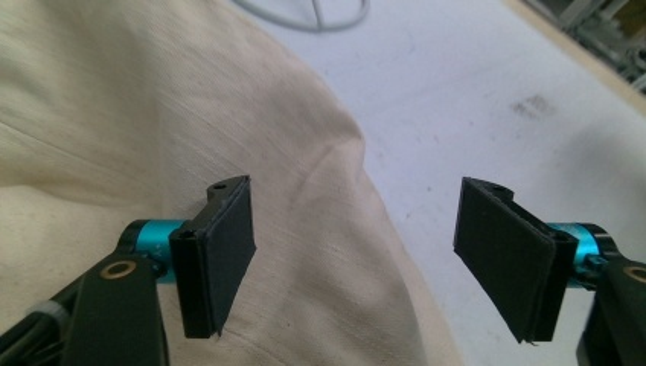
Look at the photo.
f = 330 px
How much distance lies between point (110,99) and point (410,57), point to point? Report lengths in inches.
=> About 8.8 inches
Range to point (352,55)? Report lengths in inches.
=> About 9.7 inches
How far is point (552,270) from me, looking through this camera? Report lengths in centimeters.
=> About 6.7 centimeters
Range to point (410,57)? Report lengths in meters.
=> About 0.270 meters
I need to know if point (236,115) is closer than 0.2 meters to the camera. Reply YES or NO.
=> YES
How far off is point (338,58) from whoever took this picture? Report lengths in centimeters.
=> About 24.0 centimeters
